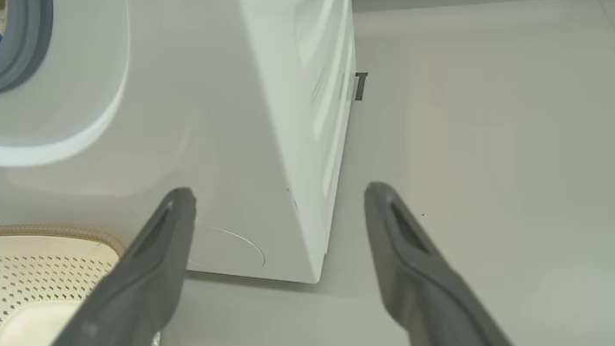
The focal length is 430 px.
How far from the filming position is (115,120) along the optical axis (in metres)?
0.335

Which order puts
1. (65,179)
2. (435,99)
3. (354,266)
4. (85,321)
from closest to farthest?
1. (85,321)
2. (65,179)
3. (354,266)
4. (435,99)

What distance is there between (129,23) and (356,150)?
44.5 cm

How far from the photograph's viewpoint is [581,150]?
1.978ft

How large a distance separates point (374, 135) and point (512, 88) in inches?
9.40

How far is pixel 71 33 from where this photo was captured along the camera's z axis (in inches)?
11.57

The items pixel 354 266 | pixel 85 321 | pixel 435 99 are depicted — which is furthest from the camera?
pixel 435 99

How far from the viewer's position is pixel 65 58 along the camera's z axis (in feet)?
1.034

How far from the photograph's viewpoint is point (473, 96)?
703 mm

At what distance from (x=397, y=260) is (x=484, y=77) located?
0.720 meters

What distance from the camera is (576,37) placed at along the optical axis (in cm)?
76.5

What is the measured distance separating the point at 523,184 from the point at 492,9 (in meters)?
0.450

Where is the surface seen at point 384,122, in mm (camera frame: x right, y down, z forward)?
(122, -82, 691)

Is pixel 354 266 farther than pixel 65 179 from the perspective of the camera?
Yes

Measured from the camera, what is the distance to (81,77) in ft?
1.074

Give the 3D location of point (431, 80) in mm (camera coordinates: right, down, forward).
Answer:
(213, -161, 744)

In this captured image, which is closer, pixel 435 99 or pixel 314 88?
pixel 314 88

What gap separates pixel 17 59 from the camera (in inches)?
12.65

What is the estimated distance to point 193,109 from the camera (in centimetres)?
31.0

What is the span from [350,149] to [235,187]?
0.315 metres

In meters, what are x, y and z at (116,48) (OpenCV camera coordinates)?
(-0.137, -0.090, 0.294)

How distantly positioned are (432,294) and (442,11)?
0.907 meters

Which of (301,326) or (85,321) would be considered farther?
(301,326)
